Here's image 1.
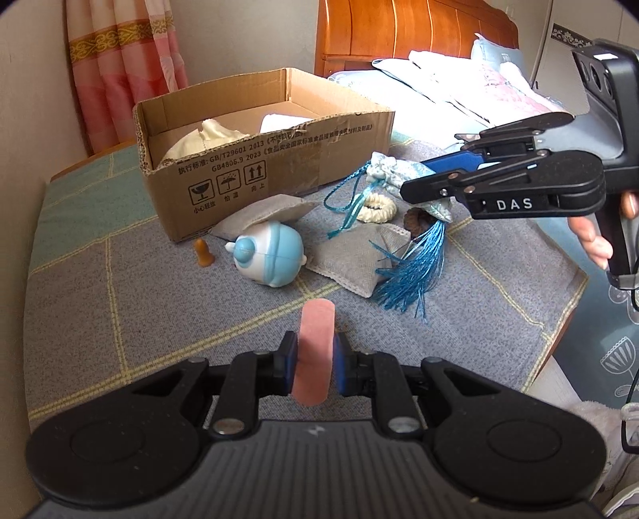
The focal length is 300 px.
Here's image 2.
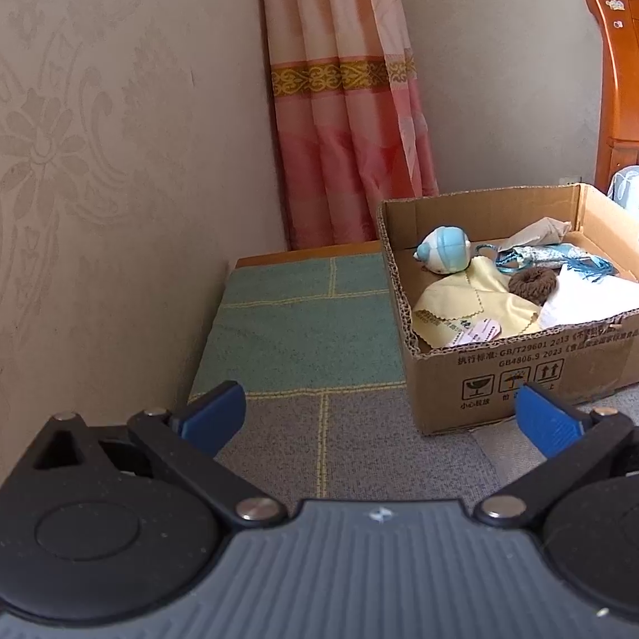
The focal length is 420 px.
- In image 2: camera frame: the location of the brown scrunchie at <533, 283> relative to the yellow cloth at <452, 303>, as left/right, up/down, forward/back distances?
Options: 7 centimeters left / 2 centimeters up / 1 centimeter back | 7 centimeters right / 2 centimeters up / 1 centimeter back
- 7 centimeters right / 2 centimeters up / 1 centimeter back
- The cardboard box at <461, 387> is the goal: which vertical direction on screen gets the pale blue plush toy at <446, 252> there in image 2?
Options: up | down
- down
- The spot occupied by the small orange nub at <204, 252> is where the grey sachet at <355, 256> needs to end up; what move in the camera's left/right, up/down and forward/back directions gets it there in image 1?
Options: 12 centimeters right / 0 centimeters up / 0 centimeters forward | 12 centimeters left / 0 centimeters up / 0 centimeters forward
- 12 centimeters left / 0 centimeters up / 0 centimeters forward
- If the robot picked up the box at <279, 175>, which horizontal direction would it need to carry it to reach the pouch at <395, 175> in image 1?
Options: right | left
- right
